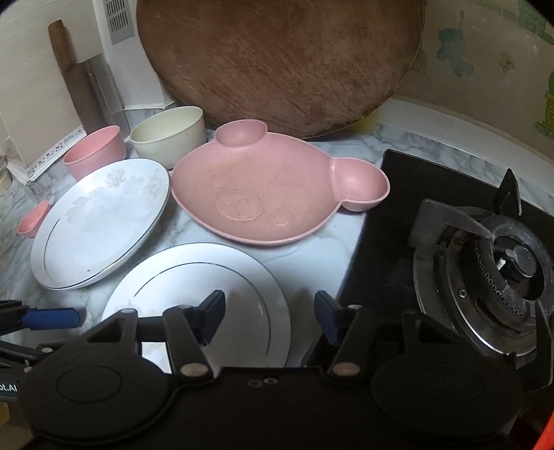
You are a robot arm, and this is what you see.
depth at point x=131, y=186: 30.6 centimeters
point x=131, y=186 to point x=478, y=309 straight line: 40.6 centimeters
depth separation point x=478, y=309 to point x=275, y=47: 9.9 centimeters
